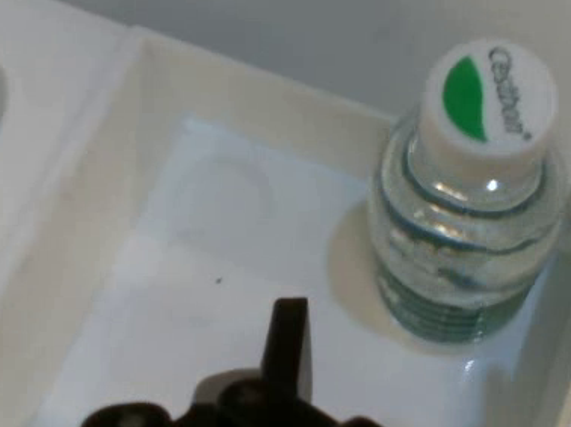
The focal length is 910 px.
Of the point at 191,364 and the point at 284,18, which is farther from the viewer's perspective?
the point at 284,18

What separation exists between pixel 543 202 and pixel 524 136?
4.3 centimetres

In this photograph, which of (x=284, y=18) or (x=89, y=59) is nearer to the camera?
(x=89, y=59)

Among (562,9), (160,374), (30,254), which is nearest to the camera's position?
(30,254)

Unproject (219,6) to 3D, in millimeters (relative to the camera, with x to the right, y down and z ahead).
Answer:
(-33, -103, 452)

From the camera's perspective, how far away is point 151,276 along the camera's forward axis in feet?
1.334

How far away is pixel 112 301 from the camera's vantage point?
405mm

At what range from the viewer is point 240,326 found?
15.50 inches

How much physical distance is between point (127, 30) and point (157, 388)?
0.148 m

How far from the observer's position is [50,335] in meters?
0.377

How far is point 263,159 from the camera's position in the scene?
16.47 inches

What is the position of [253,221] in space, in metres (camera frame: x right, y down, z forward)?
(-0.014, 0.003, 0.409)

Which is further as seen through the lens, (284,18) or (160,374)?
(284,18)

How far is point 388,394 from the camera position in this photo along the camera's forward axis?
1.236ft

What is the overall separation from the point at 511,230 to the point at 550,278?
14.8cm

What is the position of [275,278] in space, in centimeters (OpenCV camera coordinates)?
(-0.4, 2.8, 39.9)

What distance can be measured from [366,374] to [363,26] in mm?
168

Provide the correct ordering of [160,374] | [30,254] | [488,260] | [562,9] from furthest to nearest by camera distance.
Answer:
1. [562,9]
2. [160,374]
3. [30,254]
4. [488,260]

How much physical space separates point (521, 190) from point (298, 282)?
0.585 ft

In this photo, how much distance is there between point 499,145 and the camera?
0.207m

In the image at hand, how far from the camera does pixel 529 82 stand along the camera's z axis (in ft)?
0.681

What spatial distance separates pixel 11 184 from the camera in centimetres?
34.7

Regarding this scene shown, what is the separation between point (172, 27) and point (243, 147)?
0.077 meters
